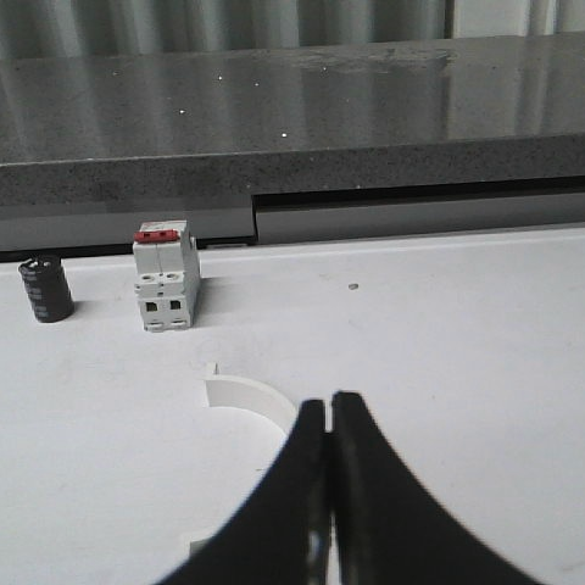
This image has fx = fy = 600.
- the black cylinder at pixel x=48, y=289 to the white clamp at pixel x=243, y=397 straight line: 197 millimetres
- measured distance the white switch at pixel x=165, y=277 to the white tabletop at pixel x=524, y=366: 264 millimetres
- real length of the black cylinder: 55 millimetres
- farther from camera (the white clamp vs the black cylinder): the black cylinder
